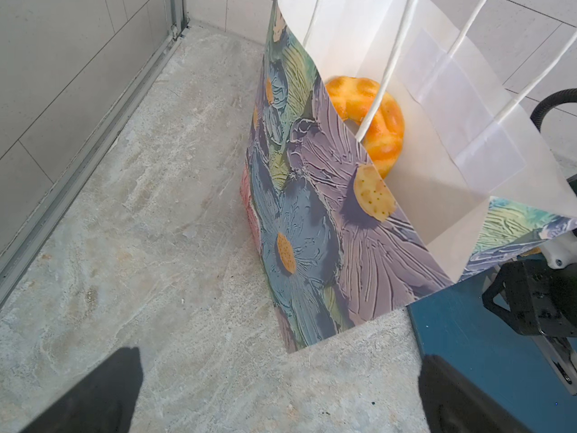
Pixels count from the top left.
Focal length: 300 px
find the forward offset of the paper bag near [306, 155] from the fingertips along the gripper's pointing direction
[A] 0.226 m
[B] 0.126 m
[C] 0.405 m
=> [B]
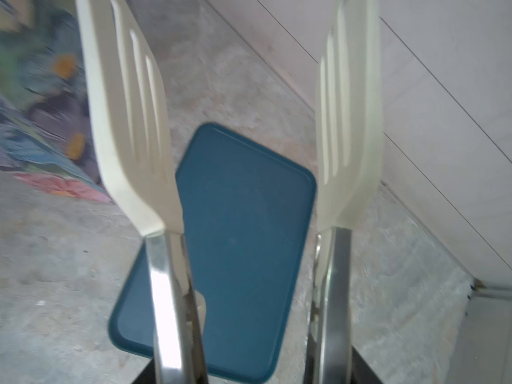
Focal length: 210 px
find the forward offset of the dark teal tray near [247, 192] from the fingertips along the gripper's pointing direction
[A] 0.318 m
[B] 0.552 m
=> [A]
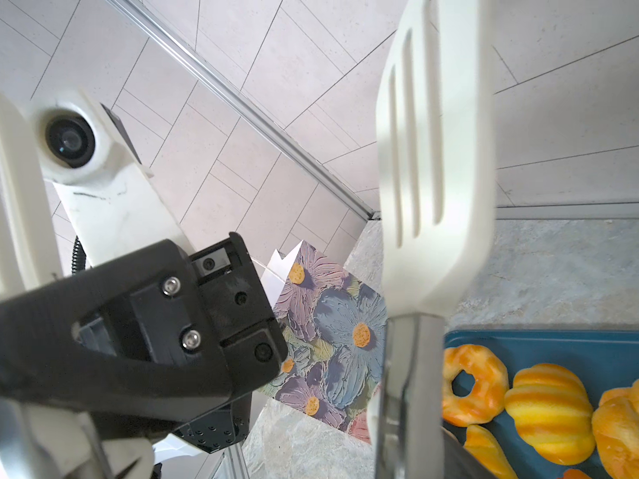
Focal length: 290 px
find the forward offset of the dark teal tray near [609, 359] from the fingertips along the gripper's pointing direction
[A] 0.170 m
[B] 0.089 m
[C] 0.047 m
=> [A]
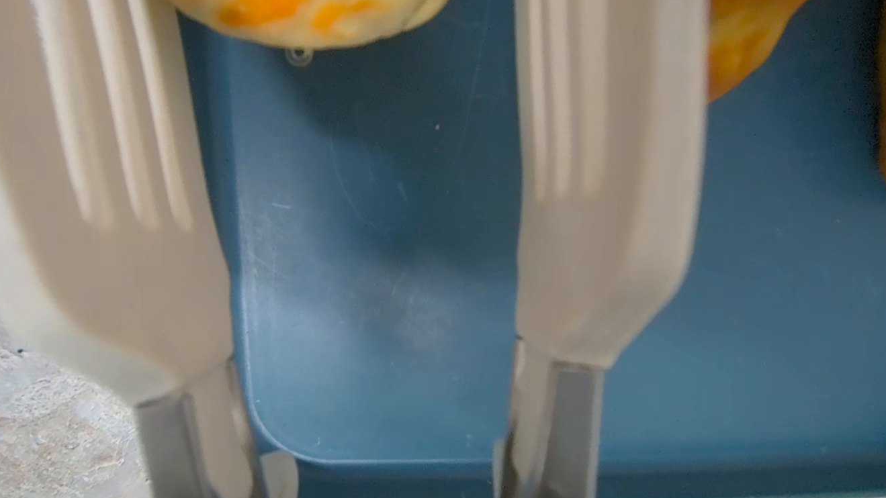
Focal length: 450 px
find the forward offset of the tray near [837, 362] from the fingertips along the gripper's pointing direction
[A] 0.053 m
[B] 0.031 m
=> [A]
